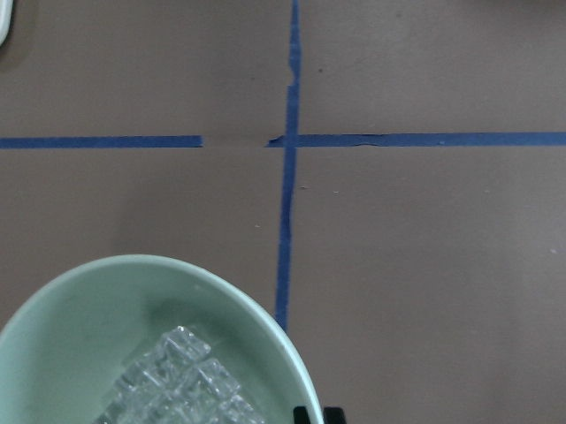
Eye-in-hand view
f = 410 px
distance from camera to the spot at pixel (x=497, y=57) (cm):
31
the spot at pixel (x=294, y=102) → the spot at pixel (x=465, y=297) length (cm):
19
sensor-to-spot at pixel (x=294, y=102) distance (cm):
33
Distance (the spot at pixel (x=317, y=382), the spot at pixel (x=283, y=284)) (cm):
7
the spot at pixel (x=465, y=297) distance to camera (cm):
29
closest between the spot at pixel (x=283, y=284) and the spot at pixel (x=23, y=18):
spot at pixel (x=283, y=284)
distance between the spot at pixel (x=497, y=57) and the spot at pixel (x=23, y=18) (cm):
41
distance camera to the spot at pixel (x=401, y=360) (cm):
29
